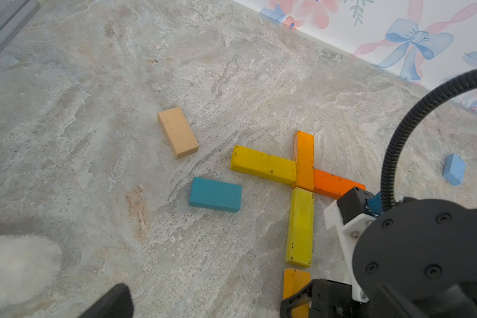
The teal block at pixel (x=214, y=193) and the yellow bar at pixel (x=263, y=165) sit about 8 centimetres from each other.
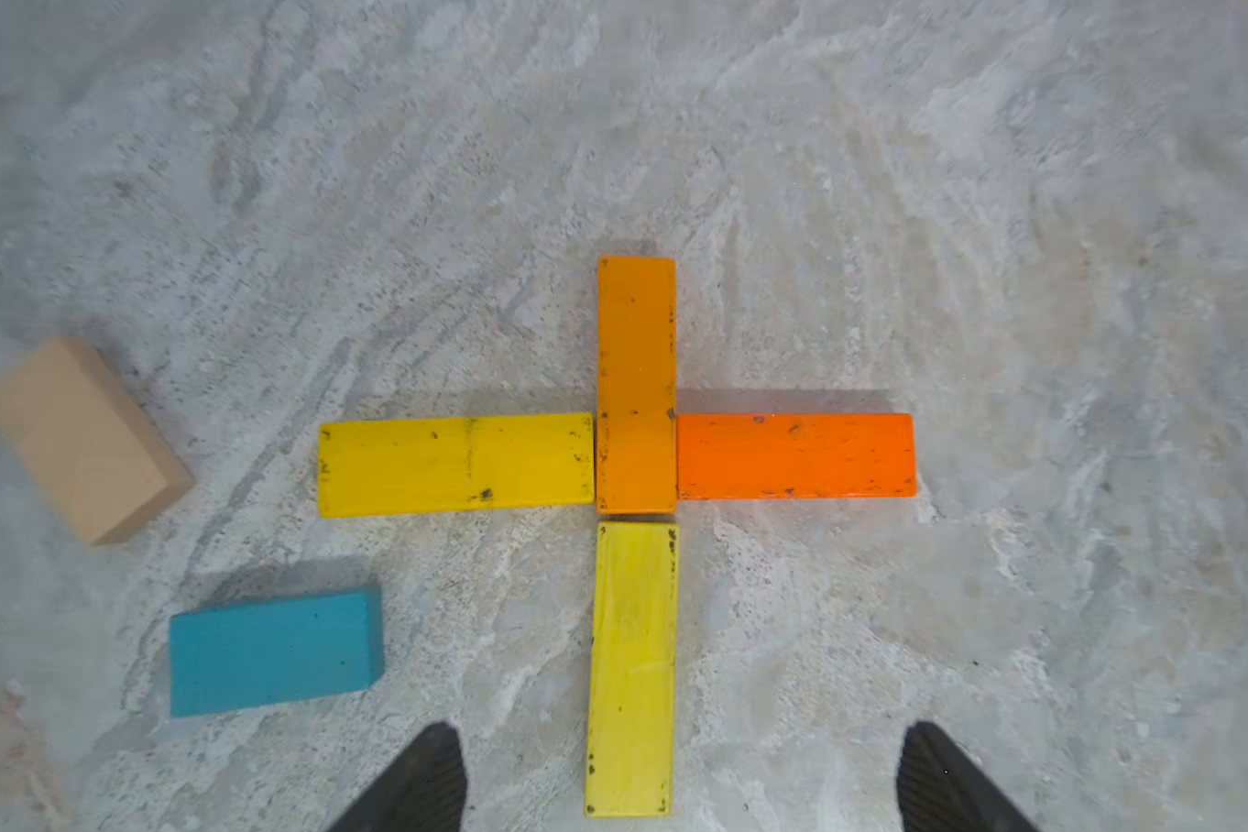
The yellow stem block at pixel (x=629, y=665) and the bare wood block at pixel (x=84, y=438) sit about 19 centimetres from each other.
